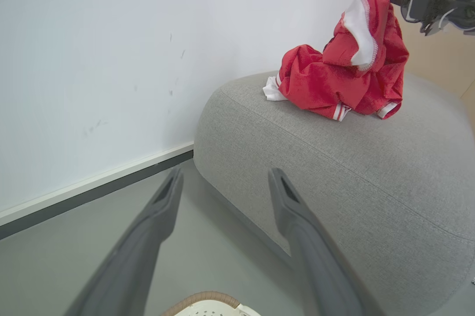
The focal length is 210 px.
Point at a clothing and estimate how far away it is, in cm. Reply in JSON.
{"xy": [346, 79], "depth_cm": 34.4}
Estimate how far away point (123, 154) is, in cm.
53.3
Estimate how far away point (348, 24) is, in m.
0.310
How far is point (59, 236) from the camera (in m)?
0.449
